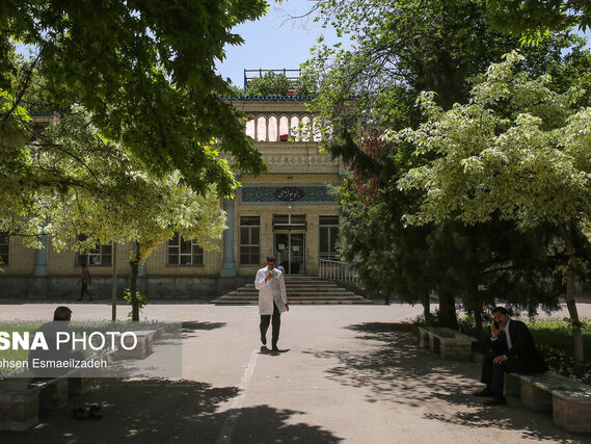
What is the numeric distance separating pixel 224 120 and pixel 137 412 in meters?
3.76

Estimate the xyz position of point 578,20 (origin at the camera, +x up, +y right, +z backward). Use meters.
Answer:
(2.48, 3.47, -6.80)

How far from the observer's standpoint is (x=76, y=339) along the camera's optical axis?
9.53 metres

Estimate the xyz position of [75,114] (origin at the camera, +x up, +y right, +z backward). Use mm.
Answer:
(1797, -3700, -9086)

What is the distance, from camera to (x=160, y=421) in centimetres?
585

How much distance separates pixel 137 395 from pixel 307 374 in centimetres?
259

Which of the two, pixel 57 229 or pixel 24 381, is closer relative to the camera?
pixel 24 381

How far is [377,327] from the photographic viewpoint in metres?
15.1

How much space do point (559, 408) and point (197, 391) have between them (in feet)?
14.2

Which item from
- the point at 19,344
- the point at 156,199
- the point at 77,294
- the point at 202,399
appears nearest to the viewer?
the point at 202,399

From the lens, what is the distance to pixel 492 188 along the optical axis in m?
7.37

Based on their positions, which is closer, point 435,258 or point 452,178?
point 452,178

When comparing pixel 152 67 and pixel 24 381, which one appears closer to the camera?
pixel 24 381

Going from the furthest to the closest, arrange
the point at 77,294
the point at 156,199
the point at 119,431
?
1. the point at 77,294
2. the point at 156,199
3. the point at 119,431

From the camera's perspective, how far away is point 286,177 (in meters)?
27.2

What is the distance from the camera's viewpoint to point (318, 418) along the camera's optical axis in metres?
5.98

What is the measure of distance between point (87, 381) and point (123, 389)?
0.48m

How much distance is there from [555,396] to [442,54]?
29.9ft

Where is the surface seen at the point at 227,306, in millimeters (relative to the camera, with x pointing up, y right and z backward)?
(-3426, -2752, -22175)

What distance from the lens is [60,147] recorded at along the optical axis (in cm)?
804

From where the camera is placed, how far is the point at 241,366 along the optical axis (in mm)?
8973

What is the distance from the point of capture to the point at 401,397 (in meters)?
7.00

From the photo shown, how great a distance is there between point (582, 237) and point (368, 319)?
9.18 m
